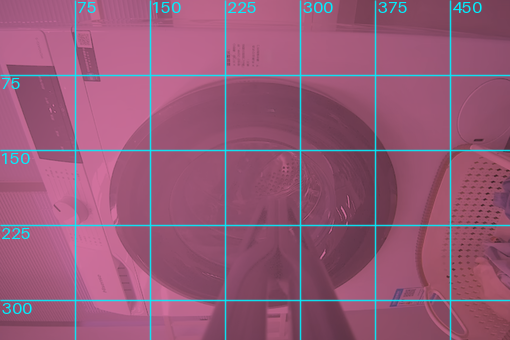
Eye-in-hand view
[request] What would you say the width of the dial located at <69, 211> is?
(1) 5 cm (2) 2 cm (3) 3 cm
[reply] (1)
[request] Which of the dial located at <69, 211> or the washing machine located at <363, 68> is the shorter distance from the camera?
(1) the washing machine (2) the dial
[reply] (1)
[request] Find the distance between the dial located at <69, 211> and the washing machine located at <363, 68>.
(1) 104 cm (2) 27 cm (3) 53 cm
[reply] (3)
